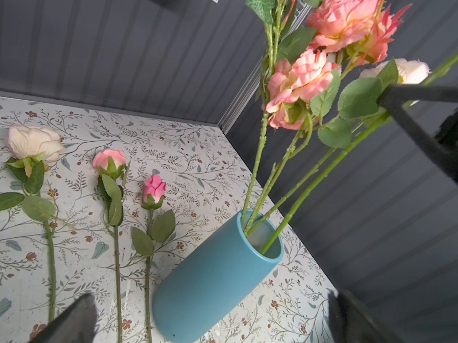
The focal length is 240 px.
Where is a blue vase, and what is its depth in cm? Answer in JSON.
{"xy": [224, 268], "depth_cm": 27.7}
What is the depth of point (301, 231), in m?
0.79
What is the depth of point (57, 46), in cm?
51.3
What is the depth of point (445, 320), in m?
0.56
